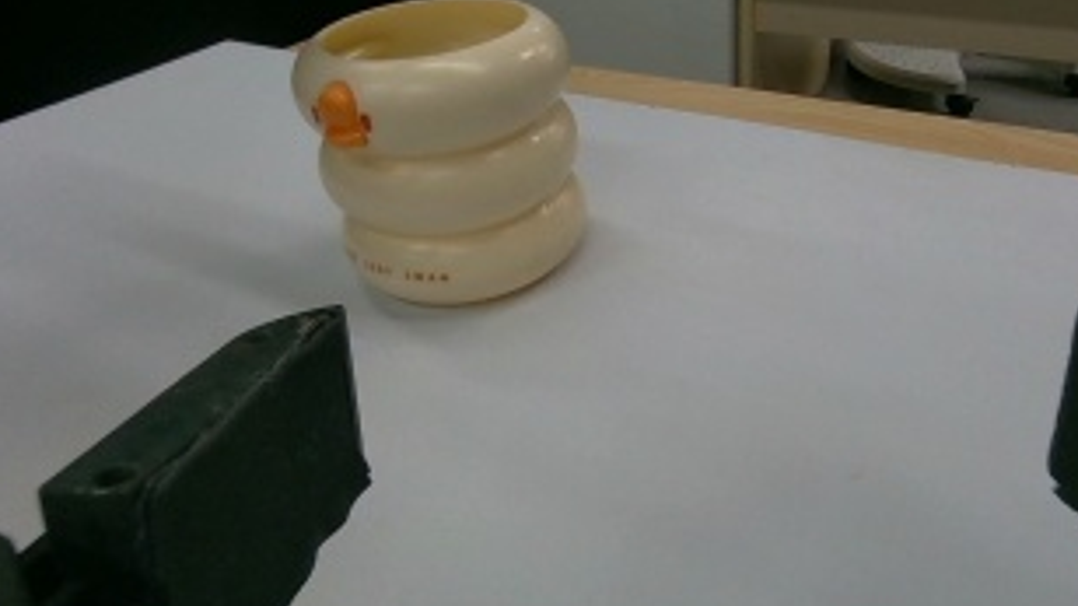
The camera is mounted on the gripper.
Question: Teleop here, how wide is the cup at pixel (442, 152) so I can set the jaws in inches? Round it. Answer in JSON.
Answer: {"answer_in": 4}

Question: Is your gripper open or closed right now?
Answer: It is open

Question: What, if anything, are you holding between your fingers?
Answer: I am not holding anything.

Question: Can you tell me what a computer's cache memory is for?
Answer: Cache memory keeps frequently used data close to the processor so it can be accessed faster.

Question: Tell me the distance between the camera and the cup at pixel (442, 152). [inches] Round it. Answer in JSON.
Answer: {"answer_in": 10}

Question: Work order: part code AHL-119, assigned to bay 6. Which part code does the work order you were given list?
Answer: The work order lists part code AHL-119.

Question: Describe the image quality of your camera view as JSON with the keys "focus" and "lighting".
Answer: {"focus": "slightly blurry", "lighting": "dim"}

